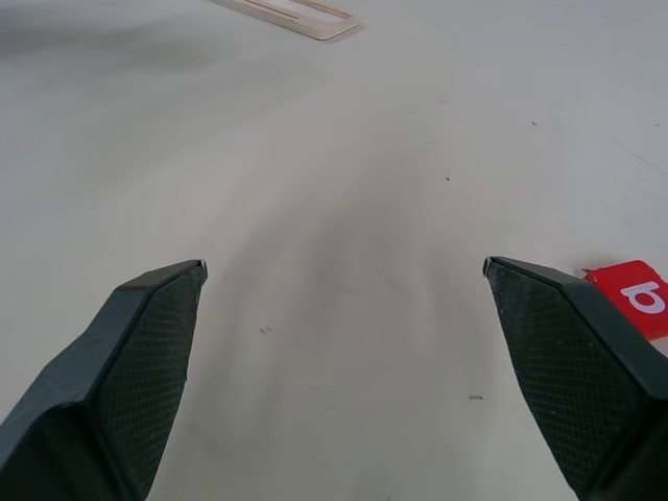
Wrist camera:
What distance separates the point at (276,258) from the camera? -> 17.0 cm
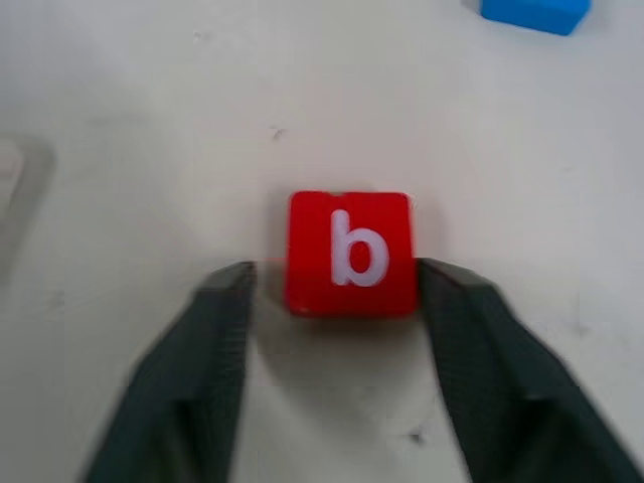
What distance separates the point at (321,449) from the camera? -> 9.4 cm
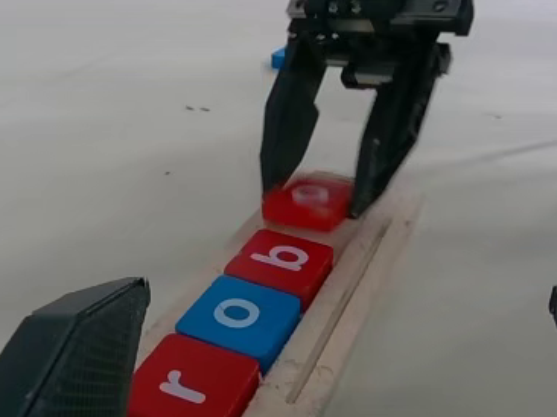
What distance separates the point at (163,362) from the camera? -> 16.9 cm
